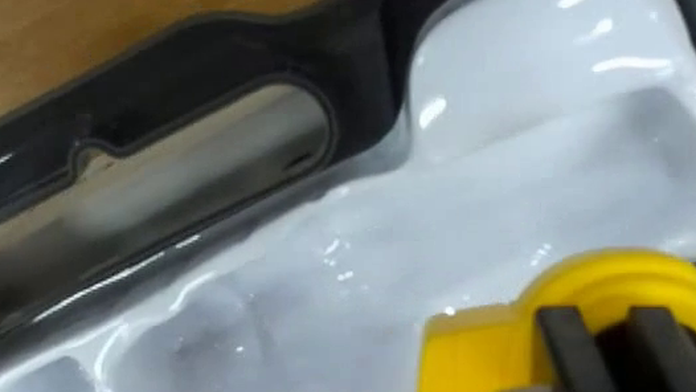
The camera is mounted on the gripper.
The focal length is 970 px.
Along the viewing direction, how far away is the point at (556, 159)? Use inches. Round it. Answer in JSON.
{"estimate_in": 9}
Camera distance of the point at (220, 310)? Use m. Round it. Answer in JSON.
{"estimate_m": 0.22}
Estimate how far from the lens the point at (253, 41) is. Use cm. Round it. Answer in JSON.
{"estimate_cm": 22}
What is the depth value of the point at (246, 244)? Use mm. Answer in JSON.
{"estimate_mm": 220}
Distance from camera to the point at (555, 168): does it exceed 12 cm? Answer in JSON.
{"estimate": true}
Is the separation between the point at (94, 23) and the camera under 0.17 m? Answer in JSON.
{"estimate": false}
